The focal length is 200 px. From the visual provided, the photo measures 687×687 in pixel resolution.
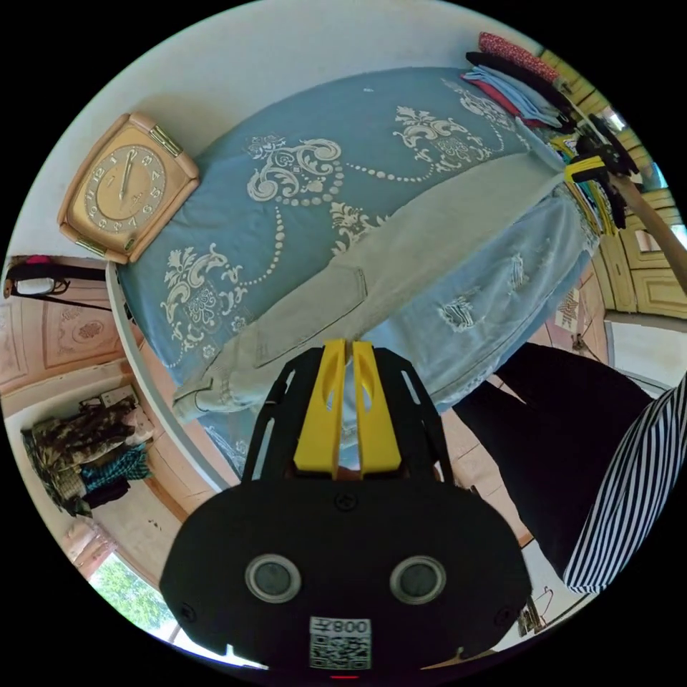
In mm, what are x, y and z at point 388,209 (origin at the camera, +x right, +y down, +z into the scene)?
(73, -245, 297)

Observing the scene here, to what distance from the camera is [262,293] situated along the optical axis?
0.324m

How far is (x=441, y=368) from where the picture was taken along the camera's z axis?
313mm

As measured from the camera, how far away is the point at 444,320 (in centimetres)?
29.3

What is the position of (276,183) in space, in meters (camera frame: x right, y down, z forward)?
(-0.132, -0.314, 0.289)

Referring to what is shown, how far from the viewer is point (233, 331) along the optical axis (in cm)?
33.5

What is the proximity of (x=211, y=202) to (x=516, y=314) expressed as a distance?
0.638m

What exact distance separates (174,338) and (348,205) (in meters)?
0.442

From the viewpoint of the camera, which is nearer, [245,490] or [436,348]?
[245,490]

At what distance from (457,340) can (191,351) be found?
1.661ft

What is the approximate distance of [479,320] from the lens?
0.293 metres

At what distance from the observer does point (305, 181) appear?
289 mm

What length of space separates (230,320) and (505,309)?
1.645 feet

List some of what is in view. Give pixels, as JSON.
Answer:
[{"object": "bed", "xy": [343, 114]}, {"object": "clock", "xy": [126, 187]}, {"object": "jeans", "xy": [429, 272]}]

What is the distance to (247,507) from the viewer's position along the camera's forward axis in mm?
43

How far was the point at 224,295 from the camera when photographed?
325 millimetres

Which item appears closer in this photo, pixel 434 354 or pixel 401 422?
pixel 401 422
